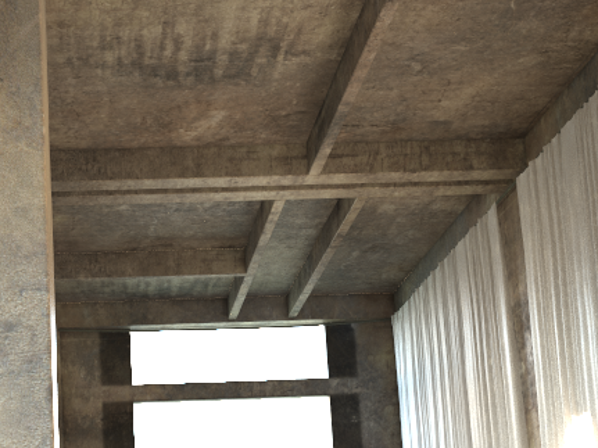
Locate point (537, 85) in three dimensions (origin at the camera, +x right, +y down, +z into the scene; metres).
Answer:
(3.49, -1.97, 19.34)

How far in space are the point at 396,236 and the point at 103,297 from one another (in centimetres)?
713

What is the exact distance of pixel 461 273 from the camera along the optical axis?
23940 mm

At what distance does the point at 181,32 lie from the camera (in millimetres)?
16712

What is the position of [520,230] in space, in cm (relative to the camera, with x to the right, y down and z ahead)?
(368, 17, 2129)

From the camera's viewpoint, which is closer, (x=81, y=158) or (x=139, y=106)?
(x=139, y=106)

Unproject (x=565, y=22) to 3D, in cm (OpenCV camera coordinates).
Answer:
(349, -258, 1753)

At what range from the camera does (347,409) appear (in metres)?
29.0

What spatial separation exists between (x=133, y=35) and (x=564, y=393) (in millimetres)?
8209

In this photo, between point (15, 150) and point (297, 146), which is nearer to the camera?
point (15, 150)

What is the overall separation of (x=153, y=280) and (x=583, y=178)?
11737 mm

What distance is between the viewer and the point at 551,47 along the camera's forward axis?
18199 mm

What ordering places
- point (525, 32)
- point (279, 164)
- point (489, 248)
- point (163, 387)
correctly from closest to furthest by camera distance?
point (525, 32) < point (279, 164) < point (489, 248) < point (163, 387)

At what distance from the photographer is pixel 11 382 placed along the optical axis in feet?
15.1

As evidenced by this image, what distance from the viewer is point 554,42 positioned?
18046 mm

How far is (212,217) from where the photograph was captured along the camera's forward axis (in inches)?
931

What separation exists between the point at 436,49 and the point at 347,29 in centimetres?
149

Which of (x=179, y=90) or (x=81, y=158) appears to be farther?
(x=81, y=158)

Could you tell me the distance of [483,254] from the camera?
22570mm

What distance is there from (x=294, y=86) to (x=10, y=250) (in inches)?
551

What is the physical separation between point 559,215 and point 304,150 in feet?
13.8

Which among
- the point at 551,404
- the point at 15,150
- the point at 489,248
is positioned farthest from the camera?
the point at 489,248

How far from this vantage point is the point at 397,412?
95.7 feet
